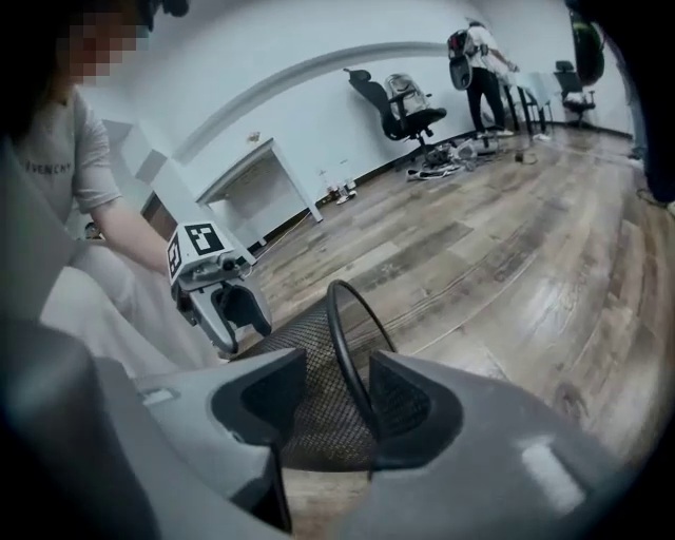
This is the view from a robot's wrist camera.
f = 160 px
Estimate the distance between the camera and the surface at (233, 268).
23 centimeters
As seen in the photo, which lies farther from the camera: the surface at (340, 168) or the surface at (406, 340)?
the surface at (340, 168)
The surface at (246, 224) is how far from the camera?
166 centimeters
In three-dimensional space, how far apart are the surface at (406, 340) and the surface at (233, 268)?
34 centimeters
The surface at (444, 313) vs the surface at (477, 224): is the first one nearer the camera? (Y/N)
Y
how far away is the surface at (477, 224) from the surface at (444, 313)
36 centimeters
